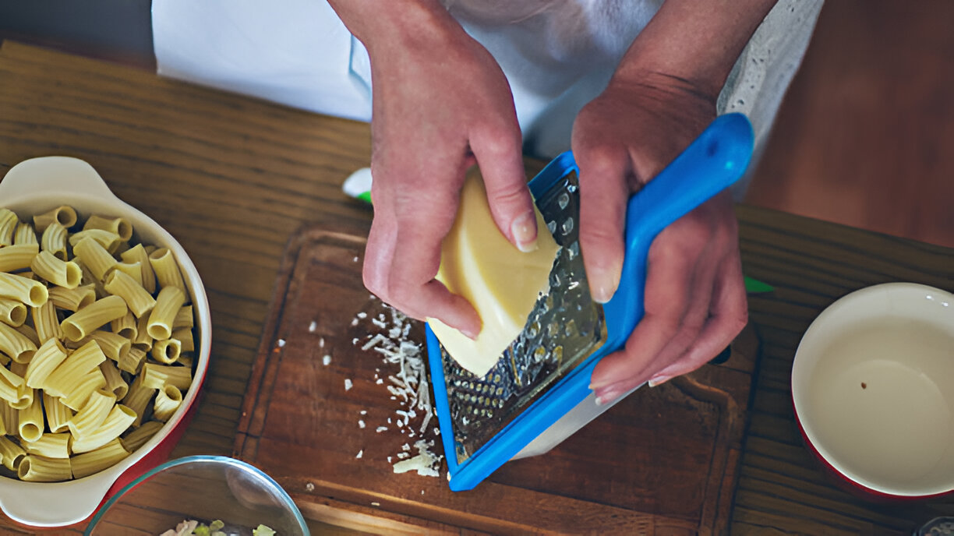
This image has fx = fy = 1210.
[INFO] viewer distance to the cheese grater located at (570, 314): 0.684 m.
[INFO] depth of the dry pasta tube located at (93, 317): 0.717 m.
[INFO] camera depth of the block of cheese located at (489, 280): 0.638 m.
[INFO] the blue handle grip located at (673, 205) vs point (374, 403) closest: The blue handle grip located at (673, 205).
[INFO] distance camera to point (166, 367): 0.727 m.
[INFO] camera depth of point (808, 232): 0.843 m.
